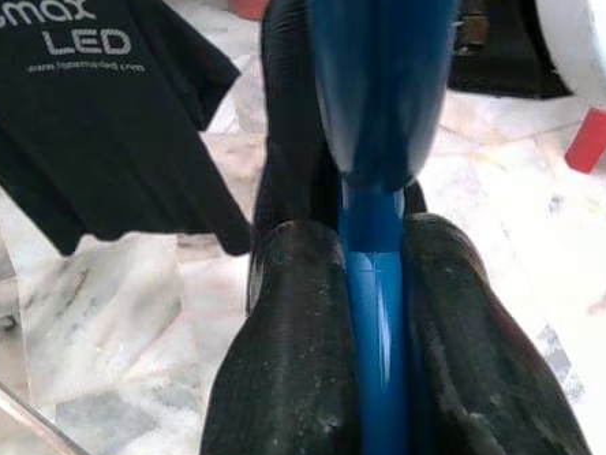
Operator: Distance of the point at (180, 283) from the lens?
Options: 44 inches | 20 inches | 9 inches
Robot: 44 inches
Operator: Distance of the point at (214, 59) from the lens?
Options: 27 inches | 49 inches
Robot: 27 inches
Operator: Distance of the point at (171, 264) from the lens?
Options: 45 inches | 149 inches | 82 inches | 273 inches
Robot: 45 inches
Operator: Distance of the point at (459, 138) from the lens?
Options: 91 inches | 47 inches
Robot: 47 inches
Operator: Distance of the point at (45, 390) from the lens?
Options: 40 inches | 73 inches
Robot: 40 inches
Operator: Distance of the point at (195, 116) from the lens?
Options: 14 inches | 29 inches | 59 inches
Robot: 29 inches
